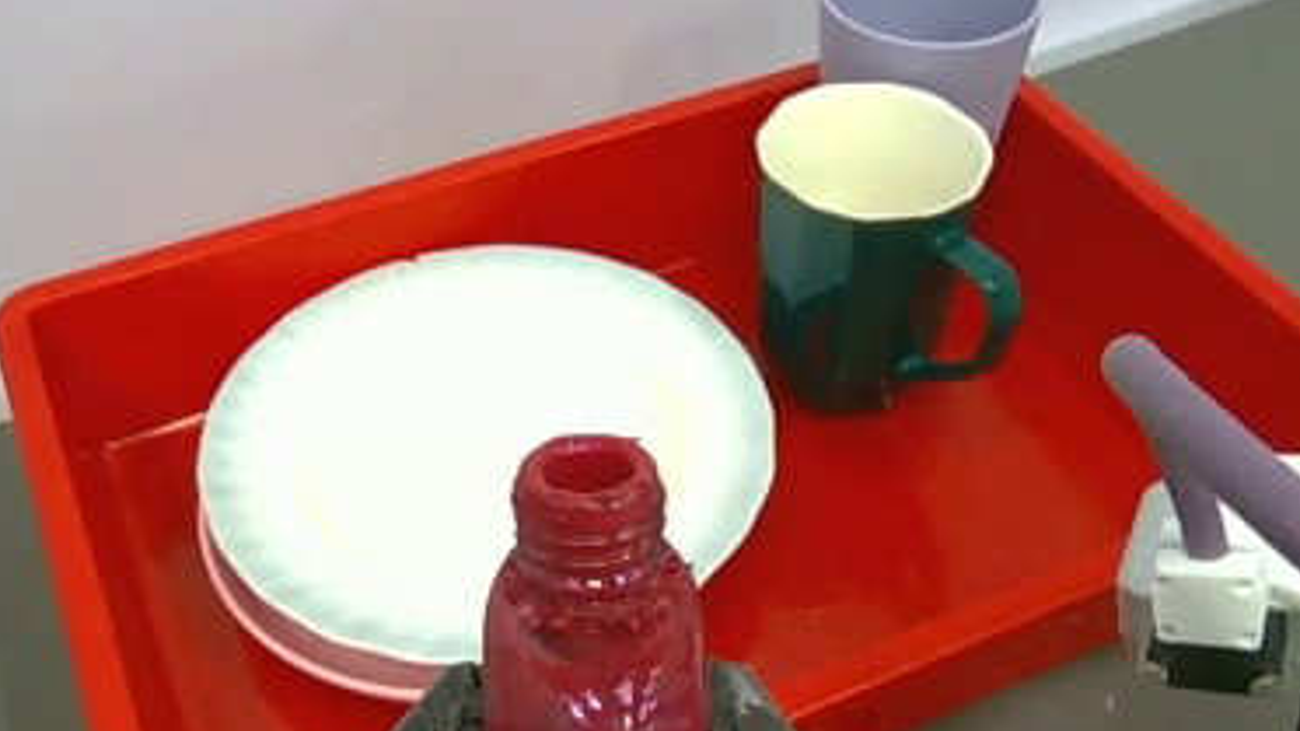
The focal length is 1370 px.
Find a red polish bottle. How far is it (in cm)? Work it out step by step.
Location: (592, 645)
Endpoints: (484, 718), (707, 718)
Size in pixels = 707 - 484 = 223 px
True size ≈ 1.9 cm
Distance = focal length · true size / size in pixels = 1370 · 1.9 / 223 = 11.7 cm
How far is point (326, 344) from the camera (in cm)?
53.7
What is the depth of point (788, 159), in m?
0.505
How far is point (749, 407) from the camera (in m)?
0.507
